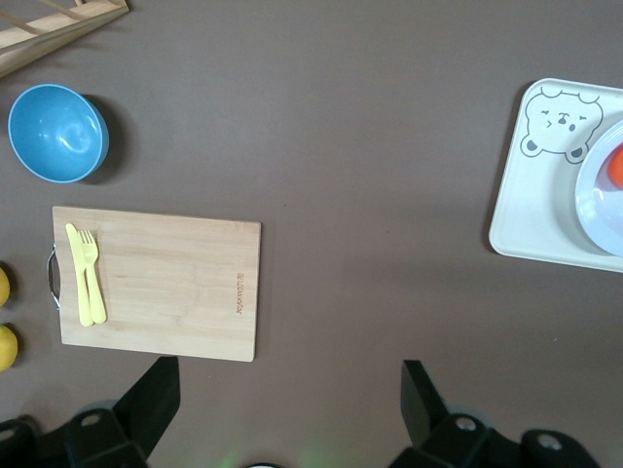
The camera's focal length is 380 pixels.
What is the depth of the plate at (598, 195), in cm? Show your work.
Real size ≈ 16.5 cm
Edges: (599, 138), (599, 246)
Size in pixels = 246 - 138 = 108 px
Depth = focal length · real size / size in pixels = 380 · 16.5 / 108 = 58.1 cm
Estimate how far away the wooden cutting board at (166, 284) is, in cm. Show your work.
Real size ≈ 32.5 cm
Edges: (61, 276), (257, 292)
Size in pixels = √((257 - 61)² + (292 - 276)²) = 197 px
Depth = focal length · real size / size in pixels = 380 · 32.5 / 197 = 62.7 cm
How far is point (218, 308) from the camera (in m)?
0.620
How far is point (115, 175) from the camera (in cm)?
59.0
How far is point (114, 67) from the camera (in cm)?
55.8
